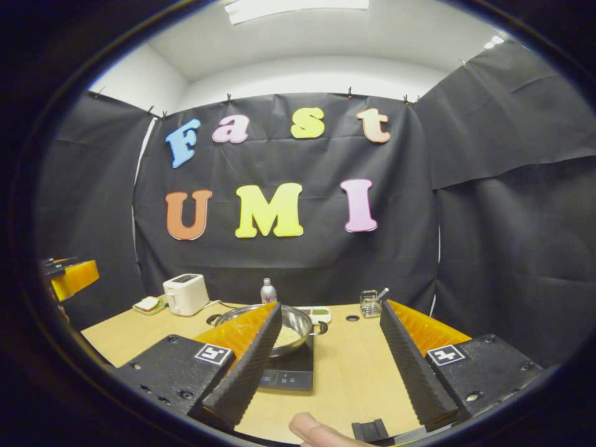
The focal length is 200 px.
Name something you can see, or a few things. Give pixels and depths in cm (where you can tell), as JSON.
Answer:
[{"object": "flat black induction cooktop", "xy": [290, 370]}, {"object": "pale wooden bench", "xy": [352, 372], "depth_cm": 33.9}, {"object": "round steel pot", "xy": [290, 329]}]

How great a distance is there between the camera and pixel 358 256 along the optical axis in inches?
37.46

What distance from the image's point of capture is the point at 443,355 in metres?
0.050

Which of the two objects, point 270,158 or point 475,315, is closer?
point 475,315

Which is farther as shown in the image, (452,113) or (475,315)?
(452,113)

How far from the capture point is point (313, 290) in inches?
38.16

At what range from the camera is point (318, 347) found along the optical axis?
1.590 feet

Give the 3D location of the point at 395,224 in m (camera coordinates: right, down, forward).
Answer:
(0.499, 0.004, 0.934)

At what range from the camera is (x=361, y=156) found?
99.9 cm

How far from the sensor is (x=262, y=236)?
1028 mm

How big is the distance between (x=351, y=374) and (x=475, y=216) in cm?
82.1

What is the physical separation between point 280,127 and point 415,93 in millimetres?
1057

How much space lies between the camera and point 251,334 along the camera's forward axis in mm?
98

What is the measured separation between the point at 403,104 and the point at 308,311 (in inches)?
60.10

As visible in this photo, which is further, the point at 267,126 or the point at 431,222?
the point at 267,126

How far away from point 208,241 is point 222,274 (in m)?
0.211

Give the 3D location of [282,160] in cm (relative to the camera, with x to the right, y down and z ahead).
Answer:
(-9.7, -39.6, 105.9)

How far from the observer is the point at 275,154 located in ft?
3.492
